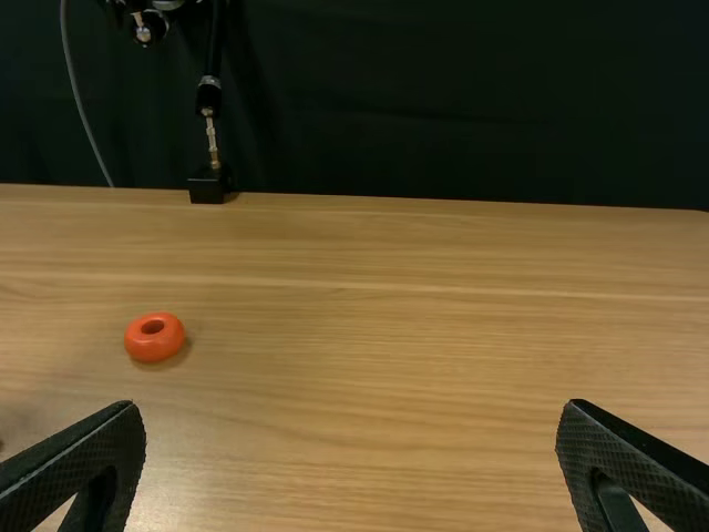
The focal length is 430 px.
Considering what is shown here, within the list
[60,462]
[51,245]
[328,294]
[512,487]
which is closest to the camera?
[60,462]

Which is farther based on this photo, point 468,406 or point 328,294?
point 328,294

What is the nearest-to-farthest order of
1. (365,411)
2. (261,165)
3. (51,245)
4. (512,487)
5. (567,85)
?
1. (512,487)
2. (365,411)
3. (51,245)
4. (567,85)
5. (261,165)

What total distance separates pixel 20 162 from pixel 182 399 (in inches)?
27.03

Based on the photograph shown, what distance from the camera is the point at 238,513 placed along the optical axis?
0.228 metres

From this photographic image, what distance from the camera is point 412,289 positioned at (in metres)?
0.414

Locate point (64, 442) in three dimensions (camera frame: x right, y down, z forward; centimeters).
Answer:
(-4.8, 3.0, 7.3)

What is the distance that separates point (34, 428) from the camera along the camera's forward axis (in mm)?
272

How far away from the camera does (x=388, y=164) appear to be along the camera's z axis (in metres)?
0.694

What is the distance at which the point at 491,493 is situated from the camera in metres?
0.240

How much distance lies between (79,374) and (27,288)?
154 mm

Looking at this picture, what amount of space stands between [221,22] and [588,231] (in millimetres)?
558

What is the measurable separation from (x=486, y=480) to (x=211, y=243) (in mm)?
368

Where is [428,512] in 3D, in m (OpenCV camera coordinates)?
(0.043, 0.132, 0.230)

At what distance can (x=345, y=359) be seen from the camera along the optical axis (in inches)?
13.00

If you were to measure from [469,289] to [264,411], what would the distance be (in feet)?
0.750

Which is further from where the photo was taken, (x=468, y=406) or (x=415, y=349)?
(x=415, y=349)

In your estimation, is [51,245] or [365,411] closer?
[365,411]

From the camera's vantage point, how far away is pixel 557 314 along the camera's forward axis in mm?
384

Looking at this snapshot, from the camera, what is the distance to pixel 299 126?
2.230ft

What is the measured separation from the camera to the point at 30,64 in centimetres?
65.2

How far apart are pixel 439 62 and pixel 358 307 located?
41.6 cm

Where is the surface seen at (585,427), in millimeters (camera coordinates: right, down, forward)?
(46, 31, 83)
